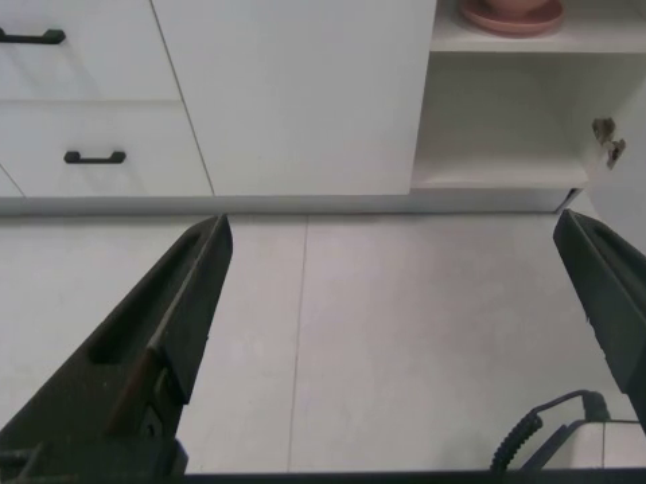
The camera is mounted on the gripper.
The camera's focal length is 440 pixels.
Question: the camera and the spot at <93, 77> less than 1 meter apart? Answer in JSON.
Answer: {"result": true}

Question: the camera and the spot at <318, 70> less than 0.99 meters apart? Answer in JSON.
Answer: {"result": true}

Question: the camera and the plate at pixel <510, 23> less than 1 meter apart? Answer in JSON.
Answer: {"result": true}

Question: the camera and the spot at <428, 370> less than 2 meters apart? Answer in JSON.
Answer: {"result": true}

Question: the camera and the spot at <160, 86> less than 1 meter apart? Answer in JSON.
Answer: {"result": true}

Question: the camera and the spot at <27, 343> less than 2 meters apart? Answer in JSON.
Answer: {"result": true}

